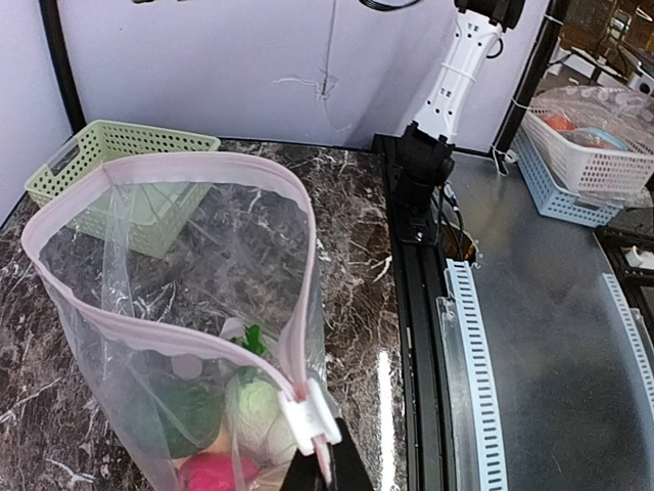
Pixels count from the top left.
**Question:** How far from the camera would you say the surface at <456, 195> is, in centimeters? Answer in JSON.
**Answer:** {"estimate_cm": 62.3}

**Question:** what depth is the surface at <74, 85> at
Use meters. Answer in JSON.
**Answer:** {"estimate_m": 0.620}

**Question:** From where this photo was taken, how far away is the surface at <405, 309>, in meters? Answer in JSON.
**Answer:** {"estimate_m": 0.463}

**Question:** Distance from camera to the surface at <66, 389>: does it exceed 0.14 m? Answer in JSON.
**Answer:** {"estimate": true}

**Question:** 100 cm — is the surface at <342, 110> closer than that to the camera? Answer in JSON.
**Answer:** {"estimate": true}

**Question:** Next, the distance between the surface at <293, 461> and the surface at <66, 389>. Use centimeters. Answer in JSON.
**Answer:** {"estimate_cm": 41.7}

